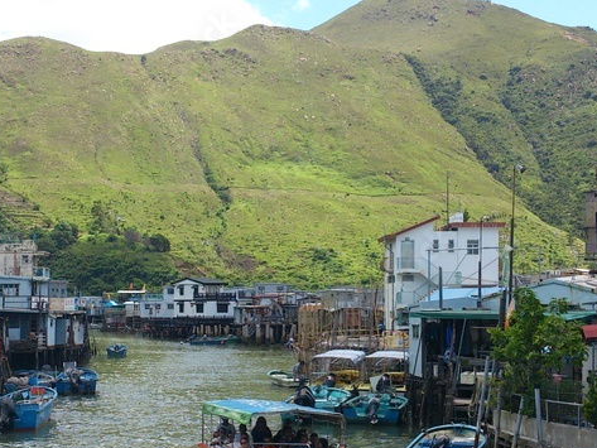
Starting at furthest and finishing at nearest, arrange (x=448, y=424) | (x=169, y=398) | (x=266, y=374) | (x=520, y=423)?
(x=266, y=374)
(x=169, y=398)
(x=448, y=424)
(x=520, y=423)

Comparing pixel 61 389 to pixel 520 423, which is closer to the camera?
pixel 520 423

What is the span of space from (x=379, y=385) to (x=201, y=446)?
18.8 metres

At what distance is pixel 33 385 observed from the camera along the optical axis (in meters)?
48.9

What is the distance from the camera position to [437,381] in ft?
137

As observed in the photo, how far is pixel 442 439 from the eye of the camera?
105ft

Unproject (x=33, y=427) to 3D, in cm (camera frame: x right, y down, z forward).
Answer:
(-1067, 818, 3856)

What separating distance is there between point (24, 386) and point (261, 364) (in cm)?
3247

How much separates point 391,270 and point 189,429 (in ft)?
111

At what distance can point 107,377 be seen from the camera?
63885 mm

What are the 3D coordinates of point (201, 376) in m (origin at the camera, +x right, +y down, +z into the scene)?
(-6.41, 10.07, 63.92)

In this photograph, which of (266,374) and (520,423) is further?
(266,374)

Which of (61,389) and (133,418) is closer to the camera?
(133,418)

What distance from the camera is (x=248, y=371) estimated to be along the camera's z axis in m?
68.9

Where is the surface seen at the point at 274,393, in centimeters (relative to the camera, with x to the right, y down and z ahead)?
(-136, 954, 5486)

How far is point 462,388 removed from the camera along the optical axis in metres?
39.8

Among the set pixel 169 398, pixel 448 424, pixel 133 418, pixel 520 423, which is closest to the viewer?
pixel 520 423

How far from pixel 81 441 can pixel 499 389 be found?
682 inches

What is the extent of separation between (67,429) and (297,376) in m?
21.4

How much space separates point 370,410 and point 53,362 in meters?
34.3

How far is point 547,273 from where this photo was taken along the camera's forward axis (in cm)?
6668

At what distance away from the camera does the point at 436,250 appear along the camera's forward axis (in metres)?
68.6

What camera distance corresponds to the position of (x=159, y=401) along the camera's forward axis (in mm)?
49865
